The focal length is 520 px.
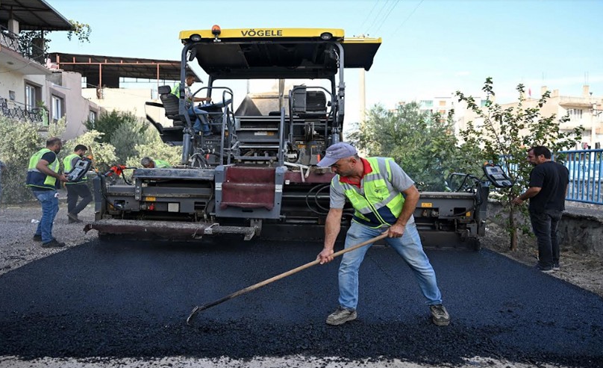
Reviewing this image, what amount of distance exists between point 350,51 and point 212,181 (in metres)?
2.37

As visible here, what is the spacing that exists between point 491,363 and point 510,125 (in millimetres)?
4308

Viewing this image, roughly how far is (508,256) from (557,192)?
1123mm

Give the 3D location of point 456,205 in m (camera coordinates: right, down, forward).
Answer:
(1.67, 0.23, 5.56)

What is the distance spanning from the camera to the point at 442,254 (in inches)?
223

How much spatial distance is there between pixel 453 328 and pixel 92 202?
10.8 m

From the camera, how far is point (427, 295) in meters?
3.45

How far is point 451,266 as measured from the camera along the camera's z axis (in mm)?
5146

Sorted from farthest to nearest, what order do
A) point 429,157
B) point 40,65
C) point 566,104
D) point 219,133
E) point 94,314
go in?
point 566,104
point 40,65
point 429,157
point 219,133
point 94,314

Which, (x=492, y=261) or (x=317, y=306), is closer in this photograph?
(x=317, y=306)

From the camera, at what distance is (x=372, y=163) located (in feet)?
11.1

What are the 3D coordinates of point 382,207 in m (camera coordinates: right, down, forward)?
(0.53, 0.16, 3.40)

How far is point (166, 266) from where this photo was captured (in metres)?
4.98

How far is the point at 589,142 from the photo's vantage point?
141 feet

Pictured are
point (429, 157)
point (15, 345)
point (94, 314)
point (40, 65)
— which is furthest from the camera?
point (40, 65)

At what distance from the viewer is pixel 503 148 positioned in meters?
6.53

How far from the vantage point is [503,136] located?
21.5 feet

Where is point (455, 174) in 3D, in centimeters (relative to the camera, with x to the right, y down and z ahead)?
(182, -11, 610)

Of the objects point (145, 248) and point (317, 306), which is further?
point (145, 248)

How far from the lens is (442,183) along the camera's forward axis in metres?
8.73

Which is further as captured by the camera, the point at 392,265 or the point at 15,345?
the point at 392,265

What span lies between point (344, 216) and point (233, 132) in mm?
1754

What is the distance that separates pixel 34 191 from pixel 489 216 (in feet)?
22.3
